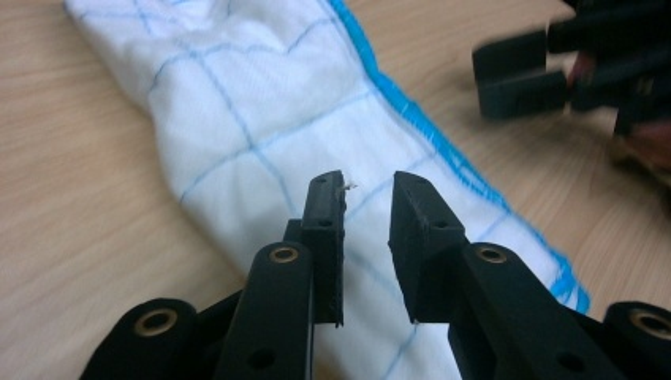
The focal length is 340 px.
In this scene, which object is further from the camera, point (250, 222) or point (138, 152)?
point (138, 152)

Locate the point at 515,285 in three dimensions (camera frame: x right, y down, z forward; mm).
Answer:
(33, 18, 63)

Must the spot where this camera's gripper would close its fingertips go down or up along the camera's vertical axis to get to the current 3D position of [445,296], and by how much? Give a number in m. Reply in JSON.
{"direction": "down", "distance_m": 0.017}

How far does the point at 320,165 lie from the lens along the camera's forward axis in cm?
15.4

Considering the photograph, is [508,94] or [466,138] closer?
[508,94]

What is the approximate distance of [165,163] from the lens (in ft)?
0.44

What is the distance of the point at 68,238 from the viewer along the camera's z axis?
0.12m

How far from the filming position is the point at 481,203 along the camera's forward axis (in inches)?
6.76

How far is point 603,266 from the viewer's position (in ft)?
0.61

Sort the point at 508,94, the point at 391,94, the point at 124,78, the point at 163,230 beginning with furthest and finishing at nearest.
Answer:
the point at 391,94
the point at 508,94
the point at 124,78
the point at 163,230

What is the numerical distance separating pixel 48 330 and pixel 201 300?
1.78 inches

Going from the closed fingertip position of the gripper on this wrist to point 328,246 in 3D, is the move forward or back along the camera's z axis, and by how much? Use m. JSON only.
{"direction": "back", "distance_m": 0.038}

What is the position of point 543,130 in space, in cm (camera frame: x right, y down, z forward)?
(14.4, -4.1, 23.6)

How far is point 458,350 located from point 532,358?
27 millimetres

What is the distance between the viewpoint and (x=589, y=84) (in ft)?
0.51

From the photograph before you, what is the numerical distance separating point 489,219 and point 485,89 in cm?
6.9

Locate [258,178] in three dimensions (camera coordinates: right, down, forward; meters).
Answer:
(-0.029, -0.005, 0.131)

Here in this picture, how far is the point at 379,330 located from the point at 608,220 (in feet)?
0.56

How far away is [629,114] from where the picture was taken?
0.501 feet

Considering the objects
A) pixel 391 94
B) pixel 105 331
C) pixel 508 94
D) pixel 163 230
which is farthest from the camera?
pixel 391 94

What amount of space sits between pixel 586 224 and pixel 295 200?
17.5cm

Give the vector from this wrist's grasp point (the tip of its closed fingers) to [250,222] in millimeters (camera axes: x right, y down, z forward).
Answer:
(-41, 4, 12)

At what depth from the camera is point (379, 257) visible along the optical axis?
134 millimetres

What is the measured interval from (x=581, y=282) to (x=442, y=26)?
20.9 cm

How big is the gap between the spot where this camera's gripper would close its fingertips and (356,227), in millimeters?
31

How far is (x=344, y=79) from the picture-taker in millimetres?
178
